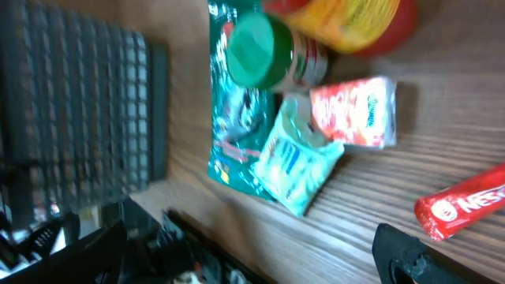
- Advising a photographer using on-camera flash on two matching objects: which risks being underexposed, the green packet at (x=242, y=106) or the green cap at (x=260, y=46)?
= the green packet
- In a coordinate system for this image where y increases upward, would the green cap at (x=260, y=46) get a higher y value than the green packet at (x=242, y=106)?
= yes
